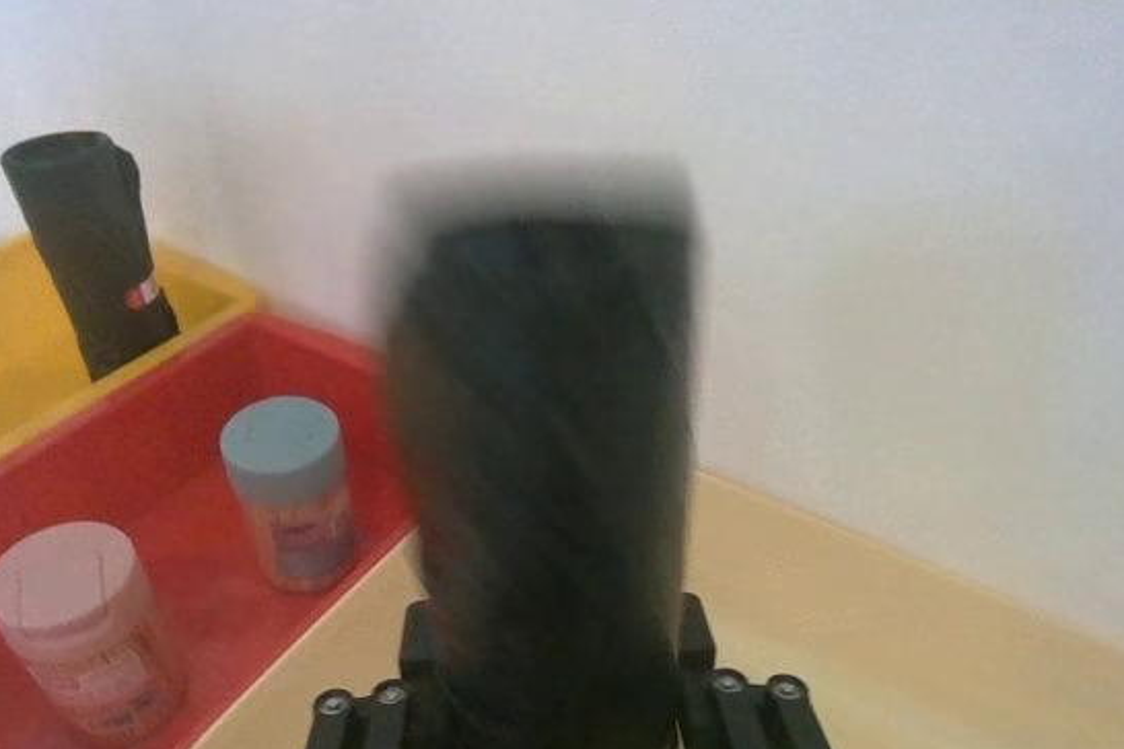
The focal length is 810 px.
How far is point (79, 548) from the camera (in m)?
0.286
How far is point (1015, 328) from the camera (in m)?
0.251
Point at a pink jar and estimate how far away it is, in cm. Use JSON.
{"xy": [68, 595], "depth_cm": 27.2}
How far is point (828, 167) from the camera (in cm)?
25.6
